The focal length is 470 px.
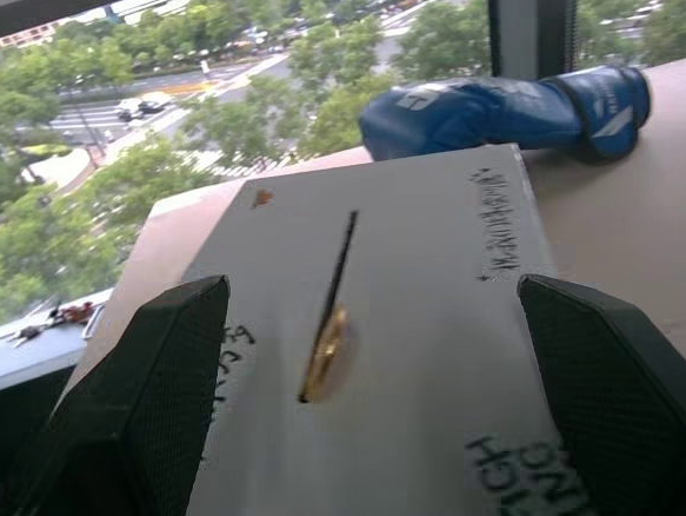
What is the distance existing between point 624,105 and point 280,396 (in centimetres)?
35.9

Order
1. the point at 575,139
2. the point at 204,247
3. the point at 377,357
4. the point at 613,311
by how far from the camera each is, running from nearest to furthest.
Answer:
the point at 613,311, the point at 377,357, the point at 204,247, the point at 575,139

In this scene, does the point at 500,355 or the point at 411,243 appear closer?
the point at 500,355

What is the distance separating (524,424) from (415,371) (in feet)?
0.090

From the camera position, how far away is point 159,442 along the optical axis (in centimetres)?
6.3

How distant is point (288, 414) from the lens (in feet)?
0.343

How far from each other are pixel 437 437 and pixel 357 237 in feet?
0.242

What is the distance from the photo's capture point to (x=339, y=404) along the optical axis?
10.4 centimetres

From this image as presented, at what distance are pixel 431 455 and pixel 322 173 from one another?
13.2cm

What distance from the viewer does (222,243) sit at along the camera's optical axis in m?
0.174

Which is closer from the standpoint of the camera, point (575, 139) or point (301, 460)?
point (301, 460)

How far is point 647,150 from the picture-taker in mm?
362

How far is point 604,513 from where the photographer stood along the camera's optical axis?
6.8 centimetres

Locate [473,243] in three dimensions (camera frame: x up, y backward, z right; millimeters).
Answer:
(4, -137, 38)

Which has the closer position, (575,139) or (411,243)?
(411,243)

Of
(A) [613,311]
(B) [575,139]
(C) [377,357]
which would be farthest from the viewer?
(B) [575,139]

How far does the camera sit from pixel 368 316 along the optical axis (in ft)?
0.411

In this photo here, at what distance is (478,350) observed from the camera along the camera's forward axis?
105 millimetres

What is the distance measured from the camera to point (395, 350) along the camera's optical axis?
0.114m

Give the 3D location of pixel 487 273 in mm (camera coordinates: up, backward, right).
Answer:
(-4, -125, 39)

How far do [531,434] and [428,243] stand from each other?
0.222 feet

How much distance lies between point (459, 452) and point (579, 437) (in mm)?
24

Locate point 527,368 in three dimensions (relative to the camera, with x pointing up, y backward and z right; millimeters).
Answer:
(-23, -95, 38)
